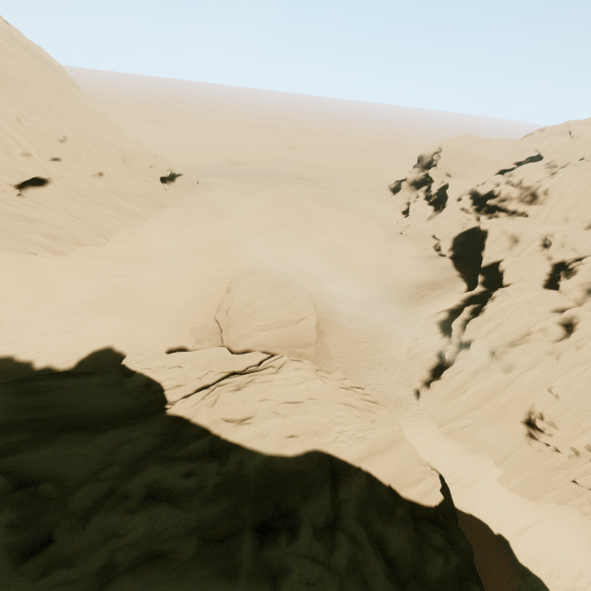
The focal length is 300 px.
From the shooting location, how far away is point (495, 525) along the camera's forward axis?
65.6 ft

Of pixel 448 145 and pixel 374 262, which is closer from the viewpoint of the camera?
pixel 374 262

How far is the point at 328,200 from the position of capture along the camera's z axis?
5362 cm

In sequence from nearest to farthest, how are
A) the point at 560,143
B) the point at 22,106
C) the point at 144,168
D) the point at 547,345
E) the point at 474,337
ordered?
the point at 547,345, the point at 474,337, the point at 22,106, the point at 144,168, the point at 560,143

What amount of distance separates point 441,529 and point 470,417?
557 inches

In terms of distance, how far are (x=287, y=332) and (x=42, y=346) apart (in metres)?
19.3

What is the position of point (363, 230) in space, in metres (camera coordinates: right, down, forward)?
(11.14, -10.69, 48.50)

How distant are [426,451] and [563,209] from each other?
120ft

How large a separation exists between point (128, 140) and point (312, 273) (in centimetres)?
2704

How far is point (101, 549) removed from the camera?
779 cm

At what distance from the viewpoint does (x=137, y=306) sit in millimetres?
26703

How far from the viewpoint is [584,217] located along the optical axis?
122ft

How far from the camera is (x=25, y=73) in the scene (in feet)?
94.7

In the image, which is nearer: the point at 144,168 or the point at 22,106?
the point at 22,106

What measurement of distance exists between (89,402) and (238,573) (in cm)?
946

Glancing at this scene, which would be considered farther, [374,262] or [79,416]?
[374,262]

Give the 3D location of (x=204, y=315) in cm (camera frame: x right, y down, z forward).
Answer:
(-854, 186, 2775)

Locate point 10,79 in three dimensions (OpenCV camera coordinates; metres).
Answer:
(-26.98, -20.42, 27.98)

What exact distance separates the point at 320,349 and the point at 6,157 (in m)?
32.8

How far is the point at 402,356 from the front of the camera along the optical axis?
94.4 ft

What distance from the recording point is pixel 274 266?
92.5 ft

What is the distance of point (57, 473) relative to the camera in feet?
31.0

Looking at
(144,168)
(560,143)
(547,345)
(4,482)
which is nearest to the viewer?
(4,482)
